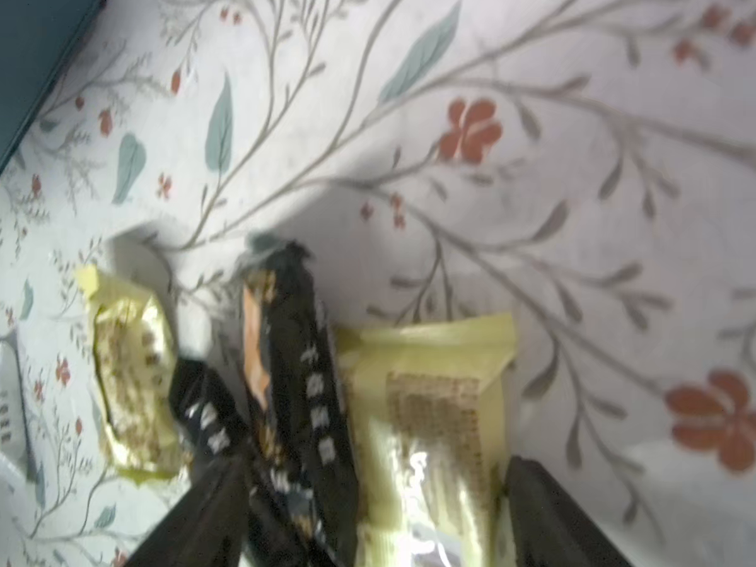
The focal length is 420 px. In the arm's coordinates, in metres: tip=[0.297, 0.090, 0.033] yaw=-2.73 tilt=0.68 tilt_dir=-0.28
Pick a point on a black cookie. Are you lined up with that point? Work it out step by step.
Black cookie: pixel (306, 399)
Going straight down, the gripper lands at: (386, 478)
Error right in the image: about -0.016 m
Error up in the image: about 0.017 m
Image right, in the arm's axes = (cos(yaw), sin(yaw)) = (cos(-2.73), sin(-2.73)) = (-0.916, -0.400)
Image up, in the arm's axes = (-sin(yaw), cos(yaw)) = (0.400, -0.916)
Move = error right * image right + error up * image up = -0.016 * (-0.916, -0.400) + 0.017 * (0.400, -0.916) = (0.021, -0.009) m
Goal = tip + move = (0.297, 0.090) + (0.021, -0.009) = (0.318, 0.081) m
Length of the move = sqrt(0.021^2 + (-0.009)^2) = 0.023 m
Lined up (within 0.02 m)? 0.023 >= 0.02, so no
